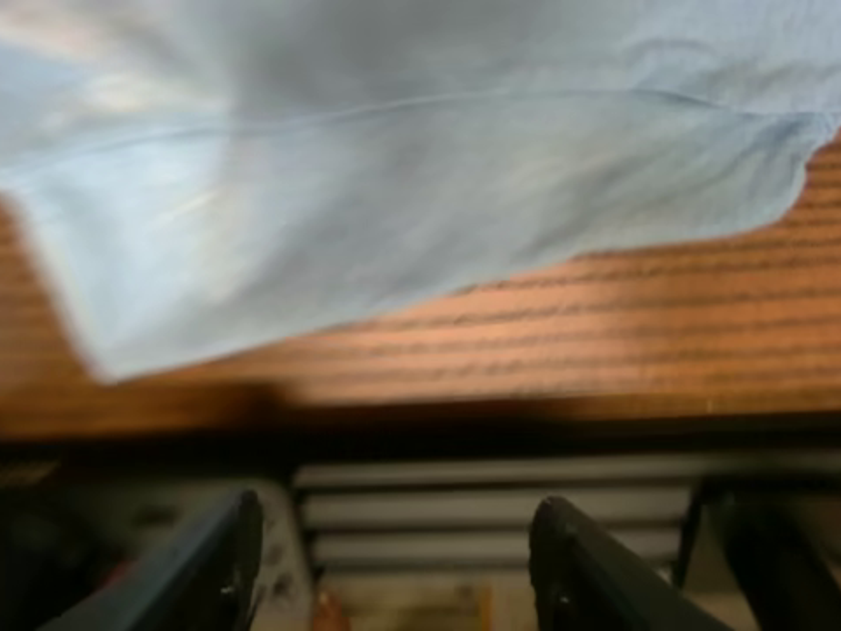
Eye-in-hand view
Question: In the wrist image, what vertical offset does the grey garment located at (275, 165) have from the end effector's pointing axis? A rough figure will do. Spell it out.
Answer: Up by forty-two millimetres

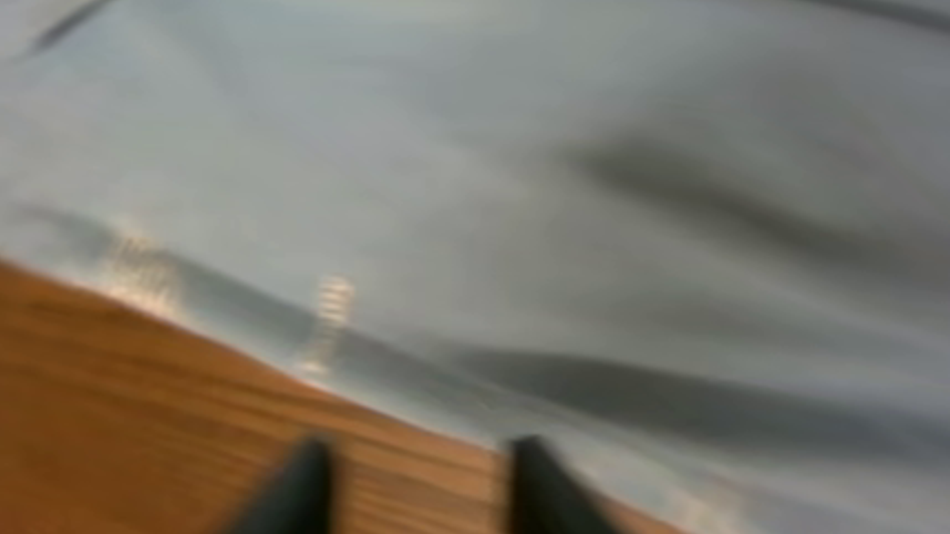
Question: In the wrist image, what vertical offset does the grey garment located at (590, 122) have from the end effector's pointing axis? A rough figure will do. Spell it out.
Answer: Up by fourteen millimetres

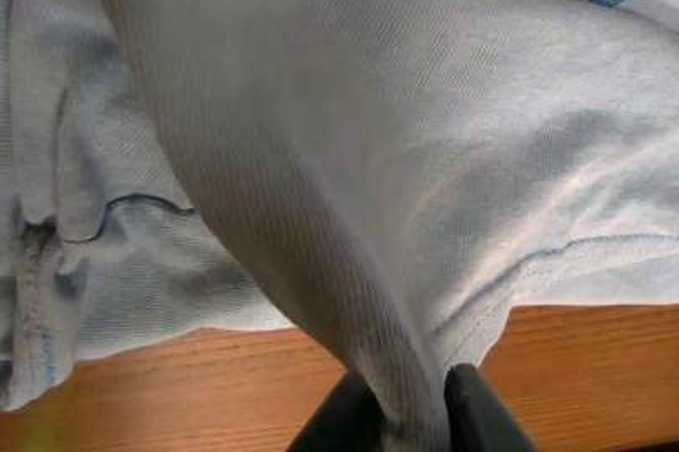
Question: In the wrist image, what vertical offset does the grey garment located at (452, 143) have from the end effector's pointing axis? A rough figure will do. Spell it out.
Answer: Up by twenty-eight millimetres

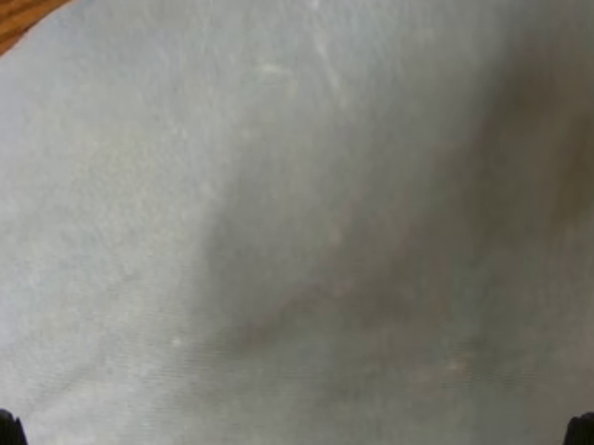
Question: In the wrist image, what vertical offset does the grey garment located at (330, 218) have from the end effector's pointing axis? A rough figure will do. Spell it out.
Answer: Up by fourteen millimetres

